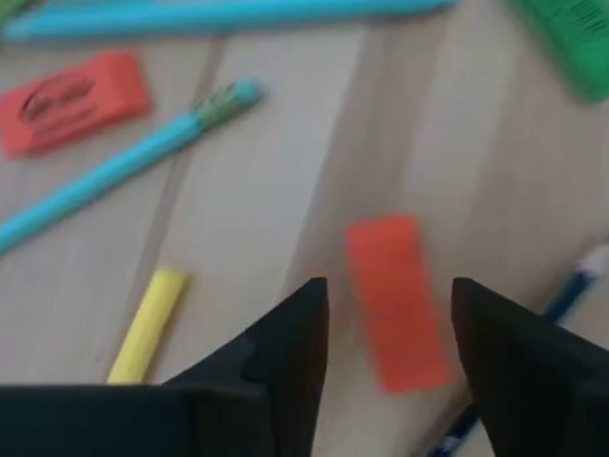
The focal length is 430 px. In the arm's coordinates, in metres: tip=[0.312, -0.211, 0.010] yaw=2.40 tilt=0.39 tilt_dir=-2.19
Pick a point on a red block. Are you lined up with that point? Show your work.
Red block: at (383, 239)
Where the gripper would land: (391, 293)
Error right in the image ≈ -0.002 m
Error up in the image ≈ 0.016 m
Image right, in the arm's axes = (cos(yaw), sin(yaw)) = (cos(2.40), sin(2.40)) = (-0.737, 0.675)
Image up, in the arm's axes = (-sin(yaw), cos(yaw)) = (-0.675, -0.737)
Move = error right × image right + error up × image up = -0.002 × (-0.737, 0.675) + 0.016 × (-0.675, -0.737) = (-0.009, -0.013) m
New position = tip + move = (0.312, -0.211) + (-0.009, -0.013) = (0.303, -0.224) m
Length of the move = √((-0.009)² + (-0.013)²) = 0.016 m
Lined up (within 0.02 m)? 0.016 < 0.02, so yes
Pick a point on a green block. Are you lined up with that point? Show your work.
Green block: at (596, 42)
Where the gripper would land: (391, 293)
Error right in the image ≈ 0.058 m
Error up in the image ≈ 0.070 m
Image right, in the arm's axes = (cos(yaw), sin(yaw)) = (cos(2.40), sin(2.40)) = (-0.737, 0.675)
Image up, in the arm's axes = (-sin(yaw), cos(yaw)) = (-0.675, -0.737)
Move = error right × image right + error up × image up = 0.058 × (-0.737, 0.675) + 0.070 × (-0.675, -0.737) = (-0.090, -0.012) m
New position = tip + move = (0.312, -0.211) + (-0.090, -0.012) = (0.222, -0.223) m
Length of the move = √((-0.090)² + (-0.012)²) = 0.091 m
Lined up (within 0.02 m)? 0.091 ≥ 0.02, so no
